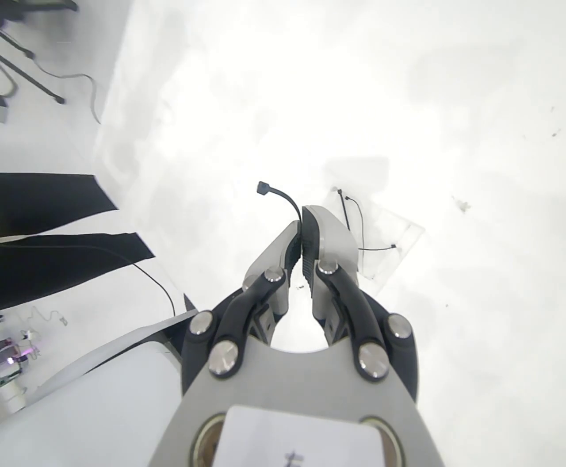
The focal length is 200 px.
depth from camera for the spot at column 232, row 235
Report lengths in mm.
The depth is 300 millimetres.
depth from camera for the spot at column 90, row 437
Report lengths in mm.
The depth is 262 millimetres.
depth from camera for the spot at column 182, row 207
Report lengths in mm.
The depth is 330 millimetres.
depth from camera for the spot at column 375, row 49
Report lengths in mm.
The depth is 194 millimetres.
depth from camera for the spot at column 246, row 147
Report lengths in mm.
The depth is 265 millimetres.
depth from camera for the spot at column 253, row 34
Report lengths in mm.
The depth is 236 millimetres.
